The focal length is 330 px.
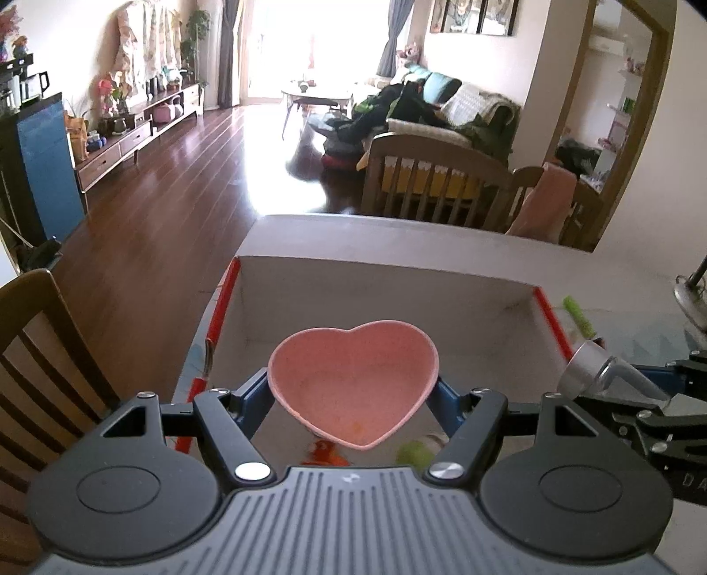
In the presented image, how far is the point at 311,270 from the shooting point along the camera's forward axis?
0.902ft

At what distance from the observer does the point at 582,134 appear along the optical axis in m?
3.50

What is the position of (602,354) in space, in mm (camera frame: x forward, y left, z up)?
(146, -144, -33)

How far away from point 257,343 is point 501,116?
210.5 centimetres

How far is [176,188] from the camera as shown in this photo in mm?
2100

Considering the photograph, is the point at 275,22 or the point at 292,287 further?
the point at 275,22

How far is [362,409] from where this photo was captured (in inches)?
5.63

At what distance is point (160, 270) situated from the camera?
1498 mm

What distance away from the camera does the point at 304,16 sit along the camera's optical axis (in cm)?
324.6

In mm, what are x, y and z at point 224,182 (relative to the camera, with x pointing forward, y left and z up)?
(2218, 924, 827)

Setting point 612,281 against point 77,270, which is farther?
point 77,270

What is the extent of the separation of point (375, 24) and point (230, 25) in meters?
1.93

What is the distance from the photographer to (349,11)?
3.23m

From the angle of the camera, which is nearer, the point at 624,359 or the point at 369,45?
the point at 624,359

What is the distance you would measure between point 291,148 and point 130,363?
2376mm

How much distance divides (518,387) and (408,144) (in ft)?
2.63

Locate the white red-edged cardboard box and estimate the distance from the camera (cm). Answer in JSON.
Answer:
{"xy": [379, 288], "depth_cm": 28.9}

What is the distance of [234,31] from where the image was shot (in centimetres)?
314.0
